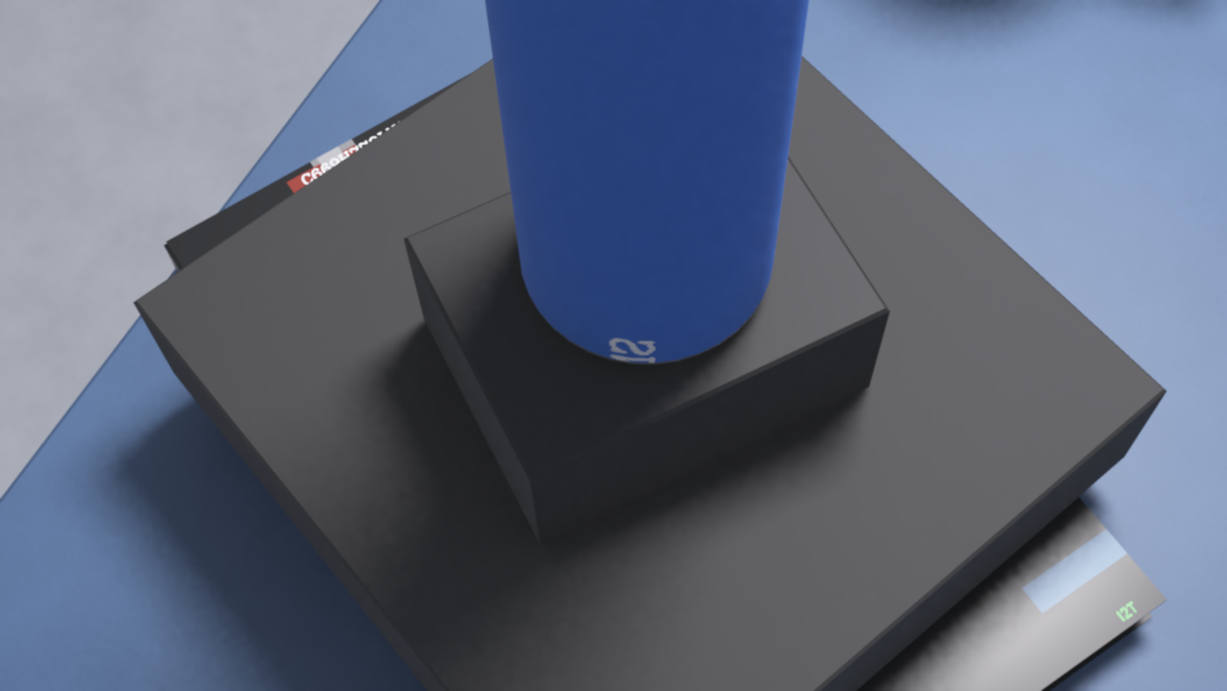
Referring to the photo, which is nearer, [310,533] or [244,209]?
[310,533]

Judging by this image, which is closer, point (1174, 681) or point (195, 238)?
point (1174, 681)

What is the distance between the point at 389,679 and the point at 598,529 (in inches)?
3.07

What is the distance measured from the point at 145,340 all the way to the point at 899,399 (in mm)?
205

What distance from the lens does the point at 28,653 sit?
0.42 meters

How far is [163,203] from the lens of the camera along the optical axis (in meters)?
1.29

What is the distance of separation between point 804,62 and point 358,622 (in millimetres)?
179

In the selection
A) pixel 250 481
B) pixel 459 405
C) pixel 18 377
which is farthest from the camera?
pixel 18 377

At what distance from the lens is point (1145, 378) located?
391mm

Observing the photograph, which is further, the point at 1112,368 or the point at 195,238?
the point at 195,238

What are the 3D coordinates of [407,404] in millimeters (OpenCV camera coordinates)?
(-47, 14, 391)

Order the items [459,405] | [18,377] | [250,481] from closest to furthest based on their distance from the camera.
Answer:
[459,405], [250,481], [18,377]

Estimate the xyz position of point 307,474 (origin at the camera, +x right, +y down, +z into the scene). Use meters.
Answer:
(-0.069, 0.029, 0.384)

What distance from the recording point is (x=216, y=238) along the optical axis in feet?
1.50

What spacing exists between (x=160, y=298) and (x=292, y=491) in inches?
2.38

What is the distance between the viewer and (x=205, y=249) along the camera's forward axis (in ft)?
1.50

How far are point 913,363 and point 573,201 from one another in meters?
0.13

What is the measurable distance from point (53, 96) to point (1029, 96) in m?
1.02

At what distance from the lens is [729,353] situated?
35.2 centimetres

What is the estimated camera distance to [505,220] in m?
0.37

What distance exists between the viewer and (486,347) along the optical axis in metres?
0.35

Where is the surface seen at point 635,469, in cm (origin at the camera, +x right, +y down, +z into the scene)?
(0.5, 2.6, 36.4)

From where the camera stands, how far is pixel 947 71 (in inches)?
19.52
